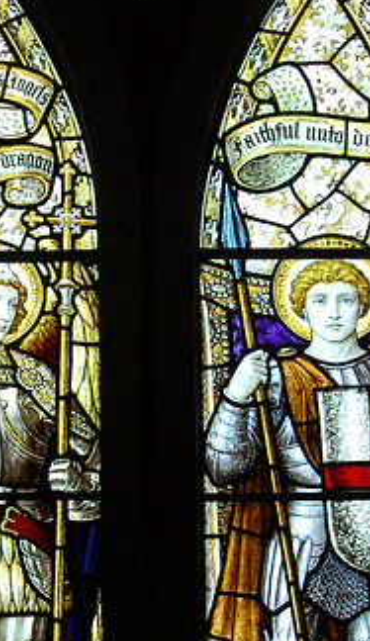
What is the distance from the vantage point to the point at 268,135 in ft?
19.5

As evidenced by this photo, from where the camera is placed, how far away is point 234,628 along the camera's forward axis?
5594 mm

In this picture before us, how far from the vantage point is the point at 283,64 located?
6.01m

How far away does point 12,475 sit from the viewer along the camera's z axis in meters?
5.71

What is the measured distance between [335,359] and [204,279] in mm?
476

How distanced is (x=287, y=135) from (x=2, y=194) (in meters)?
0.93

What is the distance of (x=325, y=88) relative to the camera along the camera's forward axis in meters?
6.00

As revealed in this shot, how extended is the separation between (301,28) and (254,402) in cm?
124

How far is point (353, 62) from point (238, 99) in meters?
0.39

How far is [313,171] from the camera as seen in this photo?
5939 millimetres

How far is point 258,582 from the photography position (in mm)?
5631

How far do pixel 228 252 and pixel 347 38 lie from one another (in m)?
0.81

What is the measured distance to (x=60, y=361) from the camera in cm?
577

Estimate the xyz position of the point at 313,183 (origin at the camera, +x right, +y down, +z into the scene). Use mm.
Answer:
(408, -436, 5933)

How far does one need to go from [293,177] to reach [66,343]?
0.90 metres

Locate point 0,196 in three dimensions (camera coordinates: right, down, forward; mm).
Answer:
(-583, -391, 5906)

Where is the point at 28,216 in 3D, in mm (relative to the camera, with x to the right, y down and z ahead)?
(-493, -327, 5881)

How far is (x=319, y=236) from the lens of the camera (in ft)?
19.3
